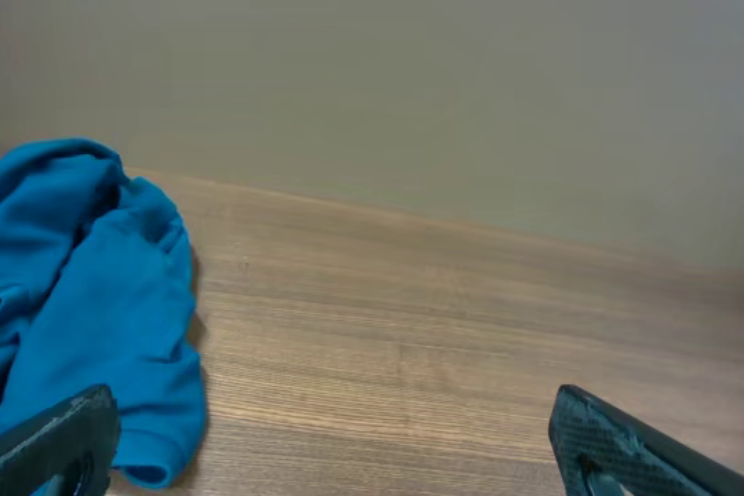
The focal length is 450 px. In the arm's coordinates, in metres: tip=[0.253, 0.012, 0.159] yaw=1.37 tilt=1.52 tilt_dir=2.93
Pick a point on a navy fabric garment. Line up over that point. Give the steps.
Navy fabric garment: at (44, 298)
Going straight down, the gripper lands: below the picture
Error right in the picture ~ -0.175 m
Error up in the picture ~ 0.177 m
Picture right, in the arm's axes = (cos(yaw), sin(yaw)) = (cos(1.37), sin(1.37)) = (0.199, 0.980)
Picture up, in the arm's axes = (-sin(yaw), cos(yaw)) = (-0.980, 0.199)
Move = error right * picture right + error up * picture up = -0.175 * (0.199, 0.980) + 0.177 * (-0.980, 0.199) = (-0.208, -0.136) m
Target = tip + move = (0.253, 0.012) + (-0.208, -0.136) = (0.045, -0.124) m
Length of the move = sqrt((-0.208)**2 + (-0.136)**2) = 0.249 m
Lined up before the move (within 0.02 m)? 0.249 >= 0.02, so no
